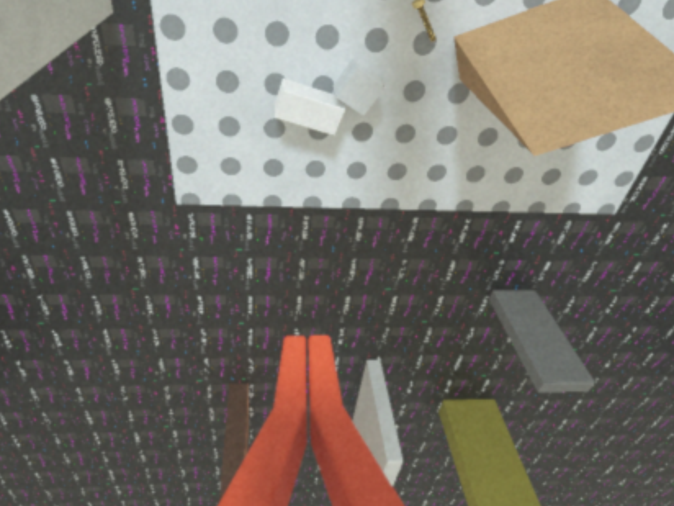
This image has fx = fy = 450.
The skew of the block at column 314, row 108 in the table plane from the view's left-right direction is 21°.
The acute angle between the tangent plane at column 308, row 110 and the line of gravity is 90°.
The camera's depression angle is 49°.
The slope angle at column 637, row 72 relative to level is 75°.
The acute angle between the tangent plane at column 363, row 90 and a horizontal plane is 0°.
